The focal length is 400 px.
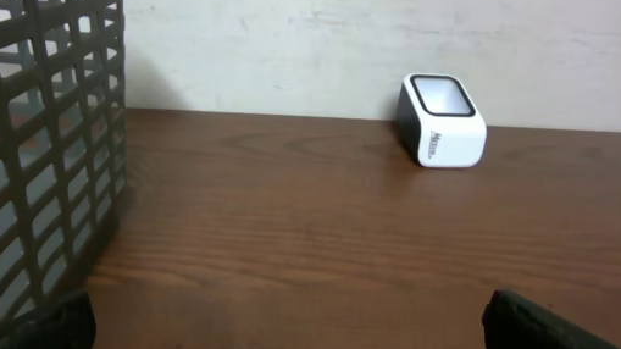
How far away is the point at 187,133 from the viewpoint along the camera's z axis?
0.543m

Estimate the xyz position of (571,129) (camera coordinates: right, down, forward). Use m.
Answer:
(0.433, -0.074, 0.682)

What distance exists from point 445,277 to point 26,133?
0.327 metres

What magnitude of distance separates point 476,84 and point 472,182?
0.667ft

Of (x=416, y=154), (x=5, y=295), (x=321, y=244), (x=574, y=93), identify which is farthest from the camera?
(x=574, y=93)

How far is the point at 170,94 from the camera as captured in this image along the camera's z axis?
0.596 m

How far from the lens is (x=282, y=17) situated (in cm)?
55.1

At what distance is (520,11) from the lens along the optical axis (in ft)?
1.888

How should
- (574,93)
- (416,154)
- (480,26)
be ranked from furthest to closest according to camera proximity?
1. (574,93)
2. (480,26)
3. (416,154)

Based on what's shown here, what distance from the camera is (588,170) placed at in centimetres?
56.2

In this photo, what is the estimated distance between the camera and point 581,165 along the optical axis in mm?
571

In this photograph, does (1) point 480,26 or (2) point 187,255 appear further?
(1) point 480,26

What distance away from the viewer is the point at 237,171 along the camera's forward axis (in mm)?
472

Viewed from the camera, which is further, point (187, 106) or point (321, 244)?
point (187, 106)

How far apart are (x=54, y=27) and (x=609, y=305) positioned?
1.485 feet

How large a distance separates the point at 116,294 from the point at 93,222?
59mm

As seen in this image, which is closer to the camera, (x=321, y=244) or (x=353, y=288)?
(x=353, y=288)

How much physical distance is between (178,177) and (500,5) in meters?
0.498

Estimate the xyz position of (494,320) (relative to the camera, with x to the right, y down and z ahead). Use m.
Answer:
(0.043, 0.034, 0.094)

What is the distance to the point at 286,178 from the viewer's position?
0.469 metres

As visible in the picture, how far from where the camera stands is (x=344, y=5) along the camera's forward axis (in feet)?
1.807

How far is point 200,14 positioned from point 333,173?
291 mm

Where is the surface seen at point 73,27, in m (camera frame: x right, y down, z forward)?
(-0.138, -0.086, 0.221)
